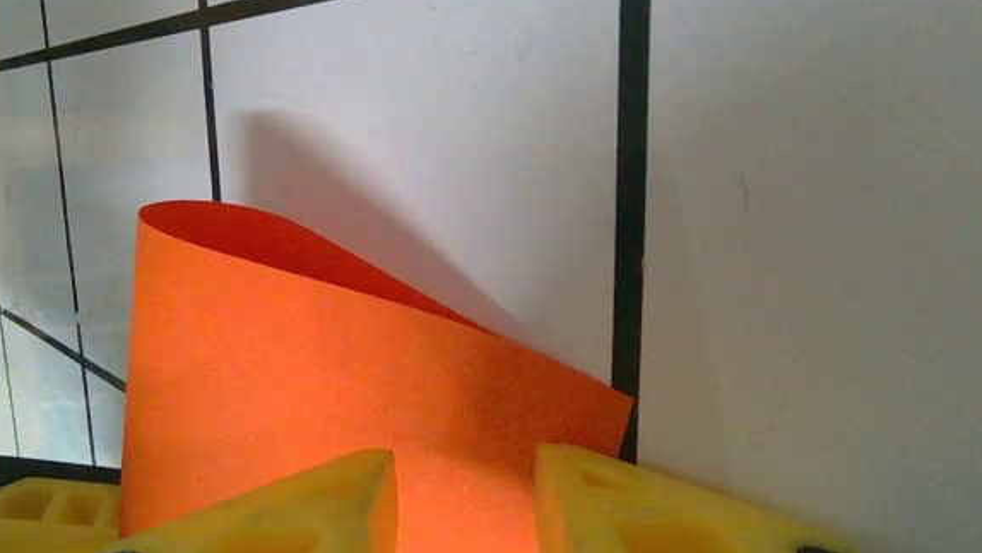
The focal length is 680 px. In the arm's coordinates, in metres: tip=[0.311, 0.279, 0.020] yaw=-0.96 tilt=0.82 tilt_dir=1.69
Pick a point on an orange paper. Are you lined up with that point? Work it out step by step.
Orange paper: at (284, 358)
Going straight down, the gripper lands at: (472, 478)
Offset right in the picture ≈ -0.030 m
Offset up in the picture ≈ 0.014 m
Picture right, in the arm's axes = (cos(yaw), sin(yaw)) = (cos(-0.96), sin(-0.96)) = (0.574, -0.819)
Picture up, in the arm's axes = (-sin(yaw), cos(yaw)) = (0.819, 0.574)
Move = offset right × picture right + offset up × picture up = -0.030 × (0.574, -0.819) + 0.014 × (0.819, 0.574) = (-0.006, 0.033) m
New position = tip + move = (0.311, 0.279) + (-0.006, 0.033) = (0.305, 0.312) m
Distance to move = √((-0.006)² + 0.033²) = 0.034 m
Lined up (within 0.02 m)? 0.034 ≥ 0.02, so no
